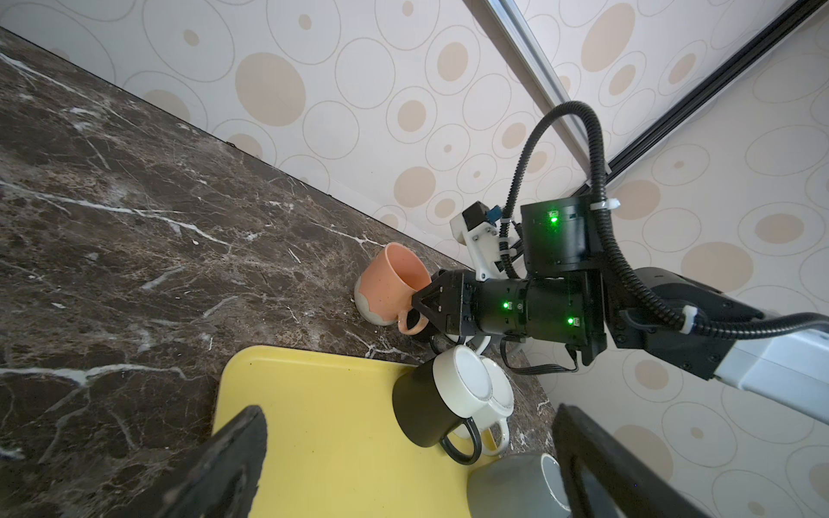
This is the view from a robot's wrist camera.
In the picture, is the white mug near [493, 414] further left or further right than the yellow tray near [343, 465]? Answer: right
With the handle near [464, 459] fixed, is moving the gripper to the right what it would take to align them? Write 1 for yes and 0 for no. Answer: 1
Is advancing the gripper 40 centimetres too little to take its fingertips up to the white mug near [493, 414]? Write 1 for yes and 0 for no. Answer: 0
